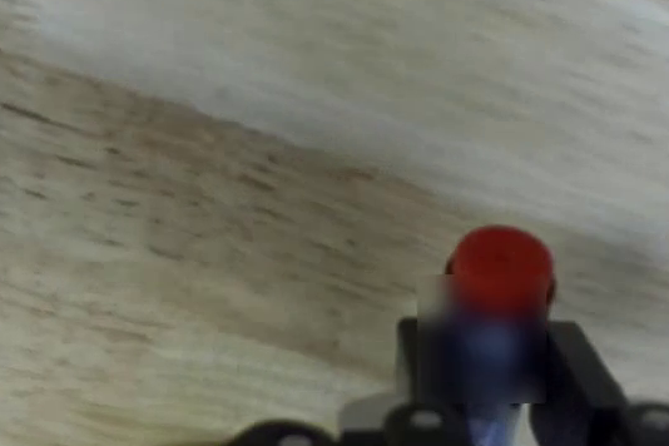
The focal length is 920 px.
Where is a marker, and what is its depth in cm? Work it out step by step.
Position in the image: (500, 267)
Edges: (442, 340), (533, 359)
Span in pixels = √((533 - 442)² + (359 - 340)²) = 93 px
Physical span ≈ 1.6 cm
Depth = focal length · physical span / span in pixels = 920 · 1.6 / 93 = 15.8 cm
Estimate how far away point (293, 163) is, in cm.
20.4
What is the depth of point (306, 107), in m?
0.197
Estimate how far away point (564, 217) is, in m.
0.202
